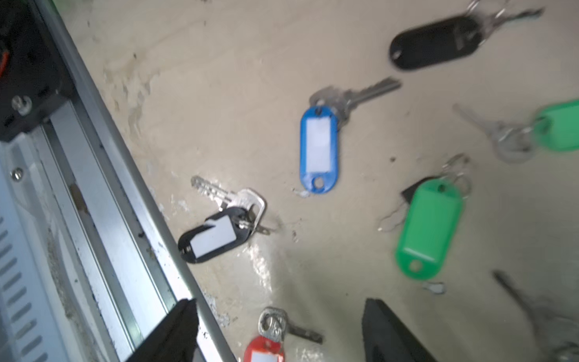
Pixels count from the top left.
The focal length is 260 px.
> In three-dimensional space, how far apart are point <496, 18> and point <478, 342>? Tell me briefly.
I get 16cm.
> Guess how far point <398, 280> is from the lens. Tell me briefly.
Depth: 15cm.
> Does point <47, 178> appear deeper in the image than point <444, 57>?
Yes
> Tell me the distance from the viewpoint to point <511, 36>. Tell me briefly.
The camera is 15cm from point <511, 36>.
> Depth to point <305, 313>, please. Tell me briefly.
It's 15cm away.
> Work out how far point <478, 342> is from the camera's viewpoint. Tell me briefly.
Maybe 14cm.
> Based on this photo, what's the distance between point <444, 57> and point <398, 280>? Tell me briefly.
Around 12cm, point to point.
